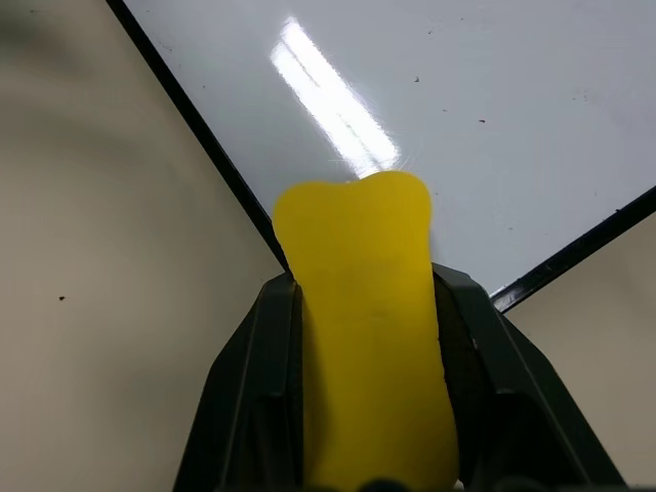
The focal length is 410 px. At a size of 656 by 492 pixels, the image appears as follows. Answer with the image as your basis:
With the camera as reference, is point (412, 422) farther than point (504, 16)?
No

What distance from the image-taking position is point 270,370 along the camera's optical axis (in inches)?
2.51

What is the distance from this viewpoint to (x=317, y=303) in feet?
0.28

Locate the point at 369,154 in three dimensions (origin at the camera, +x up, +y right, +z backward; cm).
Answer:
(2.5, 1.3, -11.2)

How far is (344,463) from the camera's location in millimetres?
73

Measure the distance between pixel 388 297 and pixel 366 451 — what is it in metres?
0.03

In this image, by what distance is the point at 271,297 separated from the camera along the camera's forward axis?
0.274 feet

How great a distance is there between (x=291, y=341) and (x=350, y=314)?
16mm

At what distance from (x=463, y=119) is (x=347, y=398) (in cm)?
7.8

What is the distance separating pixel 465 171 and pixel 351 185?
0.03 metres

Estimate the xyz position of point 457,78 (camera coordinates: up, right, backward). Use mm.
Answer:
(46, 37, -110)

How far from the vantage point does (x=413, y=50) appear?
113 millimetres

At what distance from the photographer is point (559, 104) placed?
0.10 meters

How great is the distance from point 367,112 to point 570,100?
0.05 meters

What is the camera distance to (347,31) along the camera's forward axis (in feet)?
0.38

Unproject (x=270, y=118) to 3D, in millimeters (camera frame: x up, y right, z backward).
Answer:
(37, -15, -117)

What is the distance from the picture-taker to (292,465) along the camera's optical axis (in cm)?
6.4

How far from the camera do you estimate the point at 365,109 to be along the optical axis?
0.11 metres

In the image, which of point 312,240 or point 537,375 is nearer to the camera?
point 537,375

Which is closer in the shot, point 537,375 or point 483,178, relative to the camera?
point 537,375

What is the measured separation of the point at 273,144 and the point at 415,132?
0.132 ft
